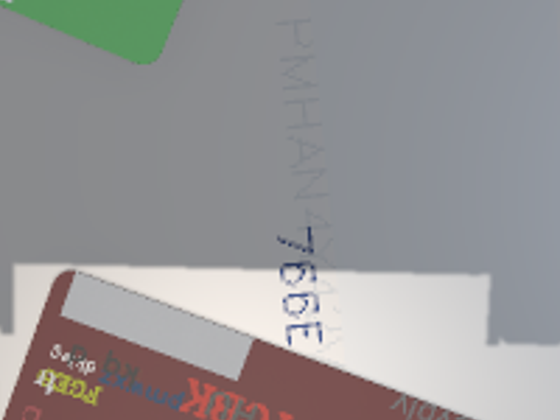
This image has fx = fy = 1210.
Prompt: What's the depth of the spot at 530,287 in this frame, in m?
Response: I'd estimate 0.204 m.

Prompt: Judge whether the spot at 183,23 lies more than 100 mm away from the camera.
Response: yes

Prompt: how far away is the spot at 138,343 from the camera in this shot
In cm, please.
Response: Estimated at 20.2 cm.

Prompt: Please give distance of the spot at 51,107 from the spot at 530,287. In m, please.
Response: Roughly 0.085 m.

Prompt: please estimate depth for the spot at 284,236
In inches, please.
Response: Around 8.0 in.

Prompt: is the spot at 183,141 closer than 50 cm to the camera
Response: yes

